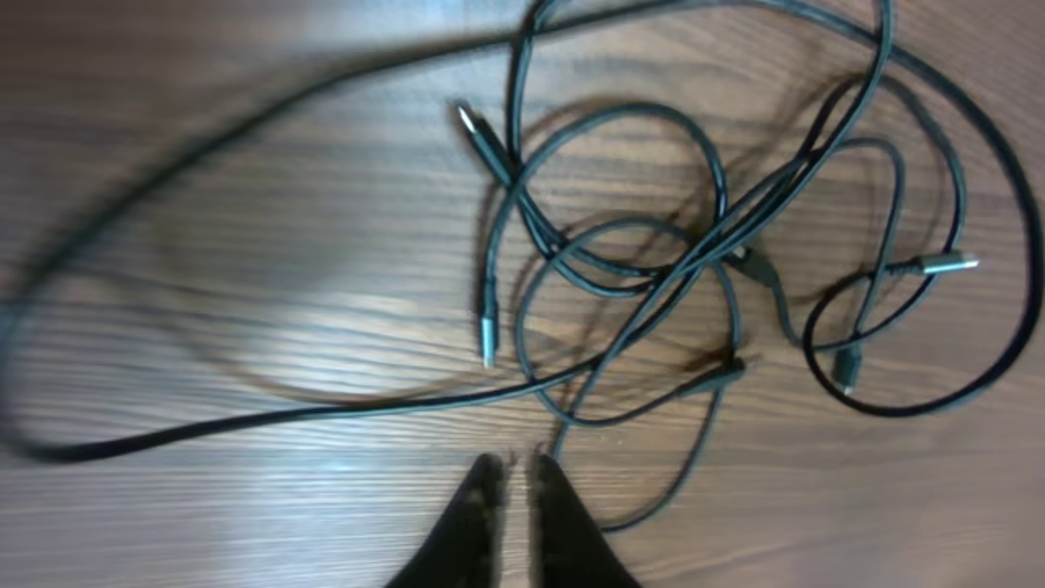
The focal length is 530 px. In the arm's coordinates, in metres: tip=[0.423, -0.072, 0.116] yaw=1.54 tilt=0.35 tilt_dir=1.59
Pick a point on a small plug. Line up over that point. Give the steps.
Small plug: at (851, 356)
Spot straight below the gripper: (412, 253)
Gap right in the picture ~ 0.248 m
Gap up in the picture ~ -0.092 m
Picture right, in the arm's axes = (cos(yaw), sin(yaw)) = (cos(1.54), sin(1.54)) = (0.031, 1.000)
Picture up, in the arm's axes = (-sin(yaw), cos(yaw)) = (-1.000, 0.031)
Move = gap right * picture right + gap up * picture up = 0.248 * (0.031, 1.000) + (-0.092) * (-1.000, 0.031) = (0.100, 0.245) m
New position = tip + move = (0.423, -0.072) + (0.100, 0.245) = (0.523, 0.173) m
Length of the move = sqrt(0.100**2 + 0.245**2) = 0.265 m
Lined up to begin with (within 0.02 m)? 0.265 >= 0.02, so no
